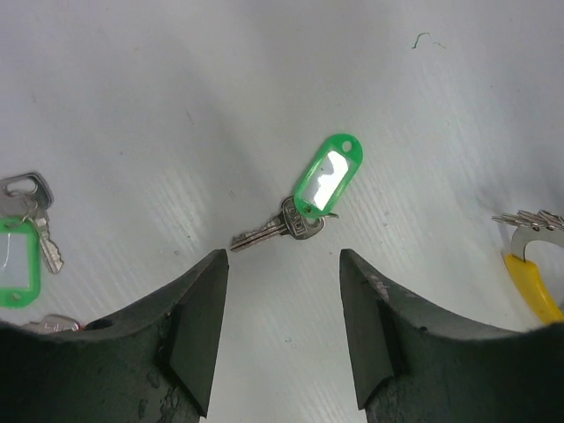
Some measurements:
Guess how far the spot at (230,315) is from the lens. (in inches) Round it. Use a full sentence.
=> The spot at (230,315) sits 8 in from the camera.
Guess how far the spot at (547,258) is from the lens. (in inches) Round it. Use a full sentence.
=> The spot at (547,258) sits 8 in from the camera.
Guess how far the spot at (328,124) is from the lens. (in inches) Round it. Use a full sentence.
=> The spot at (328,124) sits 7 in from the camera.
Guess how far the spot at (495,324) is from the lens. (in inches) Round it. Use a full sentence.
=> The spot at (495,324) sits 8 in from the camera.
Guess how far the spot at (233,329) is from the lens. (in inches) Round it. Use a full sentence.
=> The spot at (233,329) sits 8 in from the camera.
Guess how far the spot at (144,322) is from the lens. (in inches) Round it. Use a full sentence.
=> The spot at (144,322) sits 3 in from the camera.
